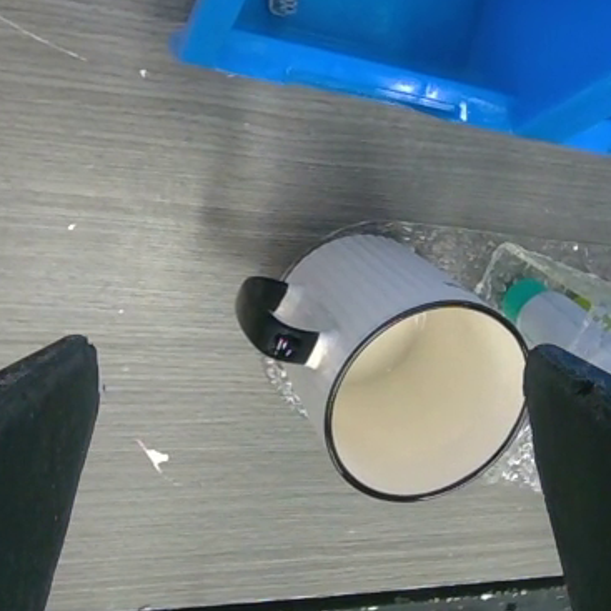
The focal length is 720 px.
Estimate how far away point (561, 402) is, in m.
0.125
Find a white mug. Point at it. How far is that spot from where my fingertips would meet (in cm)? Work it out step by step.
Where the fingertips would meet: pixel (308, 356), depth ≈ 14.9 cm
White mug: pixel (407, 355), depth ≈ 37.0 cm
Forward = object depth − fingertip depth = 37.0 − 14.9 = 22.1 cm
Right of the fingertips ≈ 4.7 cm
Down from the fingertips ≈ 2.6 cm
Distance = √(forward² + right² + down²) = √(22.1² + 4.7² + 2.6²) = 22.7 cm
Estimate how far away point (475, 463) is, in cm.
30.0
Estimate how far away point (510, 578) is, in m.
0.479
